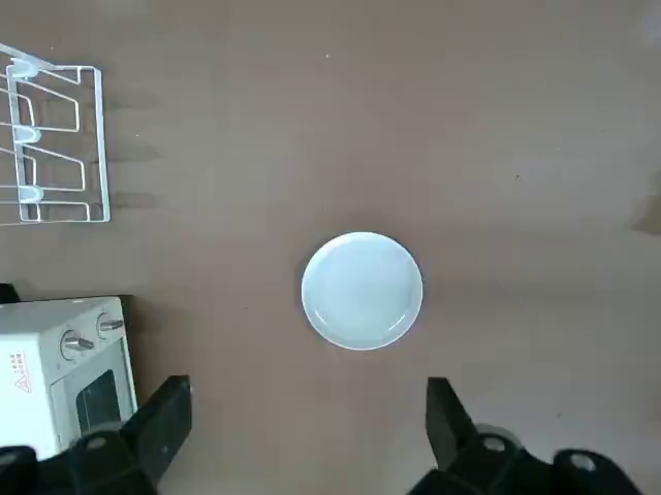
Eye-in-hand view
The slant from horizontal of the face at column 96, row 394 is 89 degrees.
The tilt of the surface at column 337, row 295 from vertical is 90 degrees.
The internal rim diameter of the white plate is 169 mm.
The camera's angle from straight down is 7 degrees.
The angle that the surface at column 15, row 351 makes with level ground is 2 degrees.
